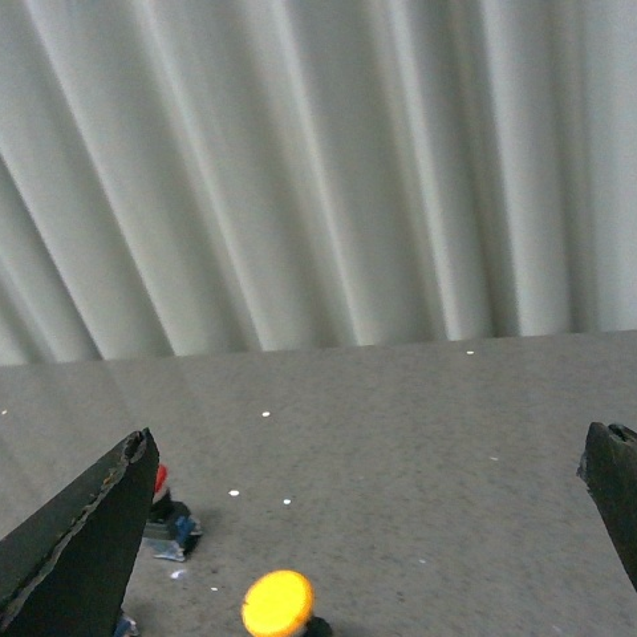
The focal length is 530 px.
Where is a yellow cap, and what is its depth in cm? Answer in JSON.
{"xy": [279, 600], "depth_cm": 27.8}
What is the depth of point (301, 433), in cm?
53.7
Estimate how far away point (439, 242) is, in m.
0.584
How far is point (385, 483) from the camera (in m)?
0.440
